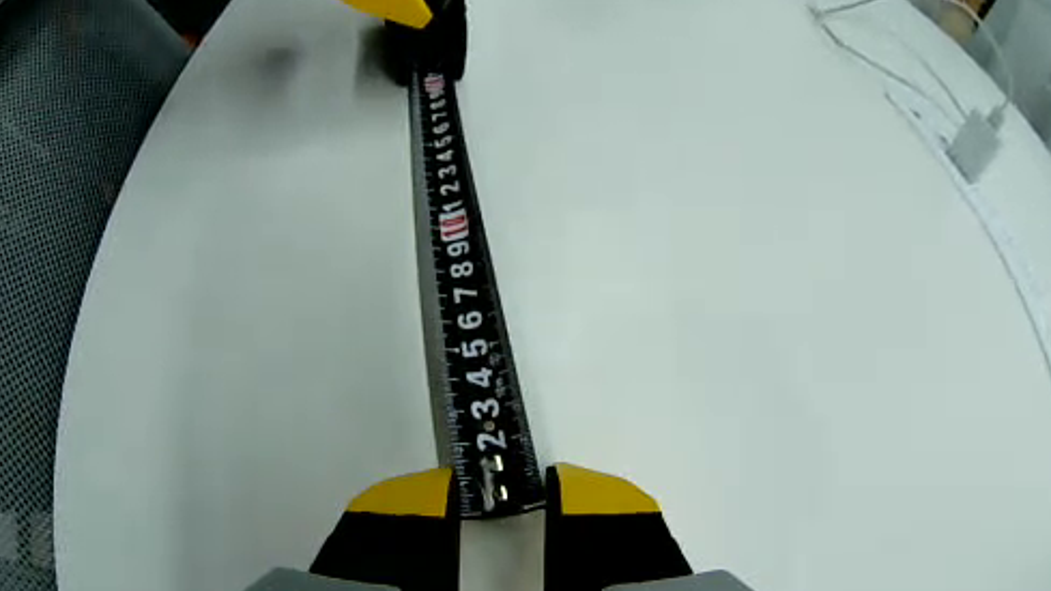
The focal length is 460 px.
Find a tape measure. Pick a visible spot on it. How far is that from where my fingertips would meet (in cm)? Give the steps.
Where the fingertips would meet: pixel (519, 448), depth: about 12.5 cm
Tape measure: pixel (478, 398), depth: about 13.0 cm
Forward = object depth - fingertip depth = 13.0 - 12.5 = 0.5 cm
Right of the fingertips: about -1.2 cm
Down from the fingertips: about -1.5 cm
Distance = sqrt(forward^2 + right^2 + down^2) = sqrt(0.5^2 + (-1.2)^2 + (-1.5)^2) = 2.0 cm
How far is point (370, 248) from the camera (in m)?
0.172
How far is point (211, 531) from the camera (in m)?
0.106
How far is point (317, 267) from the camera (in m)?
0.167
